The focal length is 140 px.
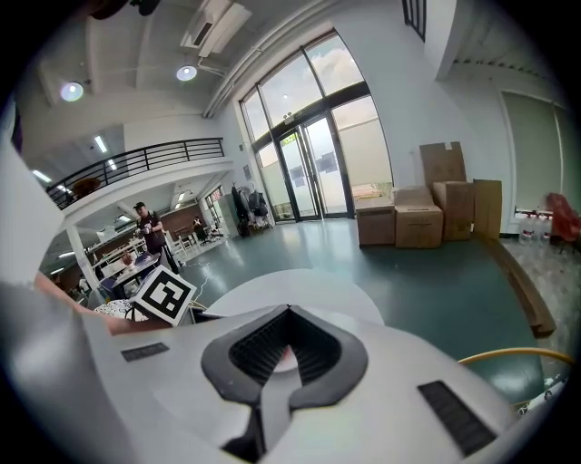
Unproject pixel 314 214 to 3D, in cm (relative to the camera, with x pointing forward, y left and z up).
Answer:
(346.3, -60.2, 58.5)

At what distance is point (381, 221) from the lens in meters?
1.44

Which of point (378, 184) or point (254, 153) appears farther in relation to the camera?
point (254, 153)

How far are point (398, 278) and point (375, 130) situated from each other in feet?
8.32

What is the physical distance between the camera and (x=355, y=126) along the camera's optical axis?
2.07m

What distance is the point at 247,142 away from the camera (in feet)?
11.68

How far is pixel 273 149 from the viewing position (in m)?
3.40

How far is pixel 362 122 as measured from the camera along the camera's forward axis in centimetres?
195.6

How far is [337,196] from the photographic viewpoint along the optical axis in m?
2.94

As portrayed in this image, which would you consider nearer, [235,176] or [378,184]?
[378,184]

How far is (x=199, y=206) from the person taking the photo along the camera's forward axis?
22.422 feet

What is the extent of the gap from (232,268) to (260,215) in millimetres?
1944

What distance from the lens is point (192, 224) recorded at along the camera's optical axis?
21.353ft

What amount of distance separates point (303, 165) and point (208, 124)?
12.774 ft

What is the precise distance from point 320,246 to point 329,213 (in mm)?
1409

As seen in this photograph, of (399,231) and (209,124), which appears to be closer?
(399,231)

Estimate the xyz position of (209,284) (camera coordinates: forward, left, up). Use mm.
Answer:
(1844, 1238, -713)
